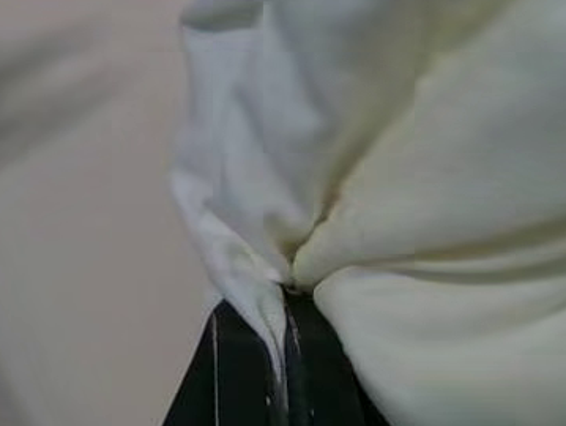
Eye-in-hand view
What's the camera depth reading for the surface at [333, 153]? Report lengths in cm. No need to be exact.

9 cm

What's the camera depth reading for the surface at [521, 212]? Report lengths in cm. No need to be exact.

8 cm

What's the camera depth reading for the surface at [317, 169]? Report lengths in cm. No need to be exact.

9 cm

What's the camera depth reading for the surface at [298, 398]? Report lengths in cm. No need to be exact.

7 cm

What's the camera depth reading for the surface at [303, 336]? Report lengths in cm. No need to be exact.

8 cm

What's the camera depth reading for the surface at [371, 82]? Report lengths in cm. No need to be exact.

8 cm

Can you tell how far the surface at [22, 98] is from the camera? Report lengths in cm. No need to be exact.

36 cm

